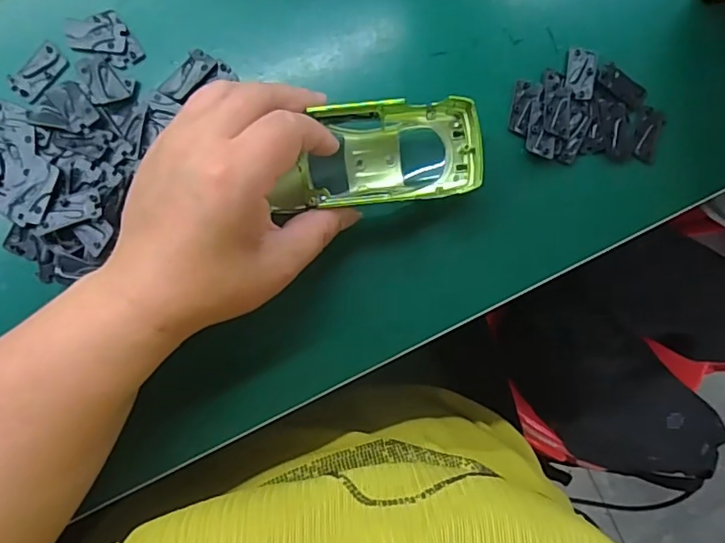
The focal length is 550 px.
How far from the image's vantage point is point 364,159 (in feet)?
1.062

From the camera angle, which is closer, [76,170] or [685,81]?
[76,170]

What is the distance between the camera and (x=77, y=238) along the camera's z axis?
0.299 m

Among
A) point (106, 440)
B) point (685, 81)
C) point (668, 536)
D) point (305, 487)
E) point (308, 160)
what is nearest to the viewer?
point (305, 487)

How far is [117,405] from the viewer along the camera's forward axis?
27.1cm

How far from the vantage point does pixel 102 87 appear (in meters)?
0.310

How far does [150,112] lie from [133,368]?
0.146 meters

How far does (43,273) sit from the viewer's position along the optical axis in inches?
11.94

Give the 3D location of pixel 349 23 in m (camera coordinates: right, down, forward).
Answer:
(-0.008, -0.153, 0.341)

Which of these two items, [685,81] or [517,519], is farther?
[685,81]

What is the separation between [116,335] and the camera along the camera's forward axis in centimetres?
25.1

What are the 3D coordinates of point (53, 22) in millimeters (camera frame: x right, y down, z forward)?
(-173, -139, 313)

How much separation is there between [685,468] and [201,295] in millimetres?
570

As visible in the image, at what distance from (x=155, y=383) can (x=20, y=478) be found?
77 millimetres

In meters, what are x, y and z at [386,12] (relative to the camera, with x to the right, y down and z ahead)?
(0.015, -0.162, 0.344)

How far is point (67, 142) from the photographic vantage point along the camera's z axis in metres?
0.307

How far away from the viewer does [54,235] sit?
299mm

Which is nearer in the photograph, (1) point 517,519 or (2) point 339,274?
(1) point 517,519

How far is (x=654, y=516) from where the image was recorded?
1.019 m

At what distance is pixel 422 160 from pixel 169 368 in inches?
7.37

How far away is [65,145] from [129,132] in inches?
1.35

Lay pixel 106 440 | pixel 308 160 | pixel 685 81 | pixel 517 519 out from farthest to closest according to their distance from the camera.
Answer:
pixel 685 81
pixel 308 160
pixel 106 440
pixel 517 519

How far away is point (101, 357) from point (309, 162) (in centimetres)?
14.8
